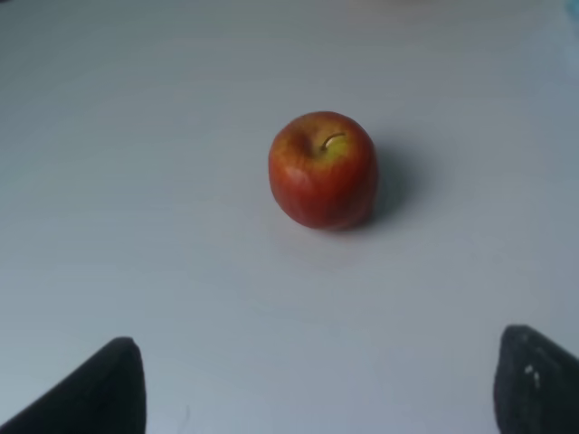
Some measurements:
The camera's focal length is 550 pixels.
Question: I need to know which is nearer the camera, the point at (190, 406) or the point at (554, 87).
Answer: The point at (190, 406).

Question: From the camera's viewpoint, is the point at (547, 322) closer in than the point at (227, 225)?
Answer: Yep.

Question: Verify: the point at (292, 125) has smaller depth from the camera than the point at (371, 120).
Answer: Yep.

Question: At what distance from the camera does the point at (509, 211) appear?
Answer: 42.0 cm.

Question: Now find how far the point at (371, 120) is from the point at (554, 87).
Answer: 15.8 cm.

